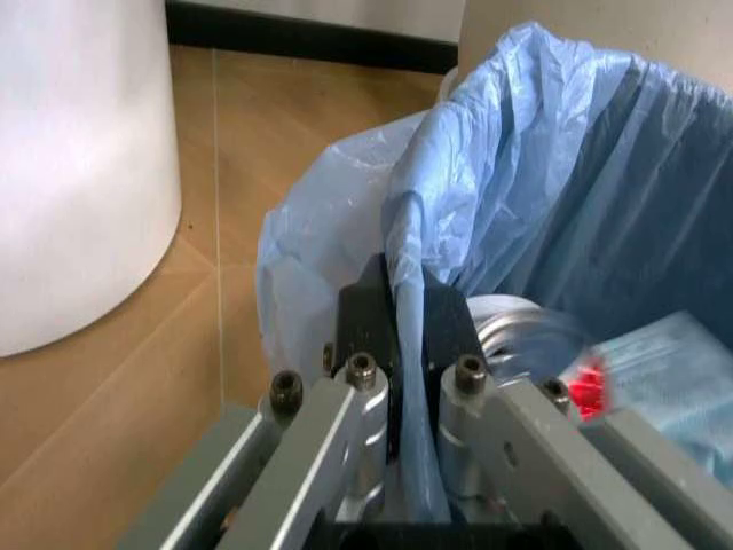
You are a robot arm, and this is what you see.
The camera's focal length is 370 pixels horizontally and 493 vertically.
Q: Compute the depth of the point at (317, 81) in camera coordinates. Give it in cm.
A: 78.1 centimetres
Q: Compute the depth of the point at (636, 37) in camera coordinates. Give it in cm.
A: 38.7 centimetres
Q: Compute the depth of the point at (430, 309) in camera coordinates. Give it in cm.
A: 10.3 centimetres
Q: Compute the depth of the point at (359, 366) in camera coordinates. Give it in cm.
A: 8.8 centimetres
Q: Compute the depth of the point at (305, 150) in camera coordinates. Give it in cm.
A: 65.9 centimetres
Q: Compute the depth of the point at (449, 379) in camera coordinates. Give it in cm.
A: 8.6 centimetres
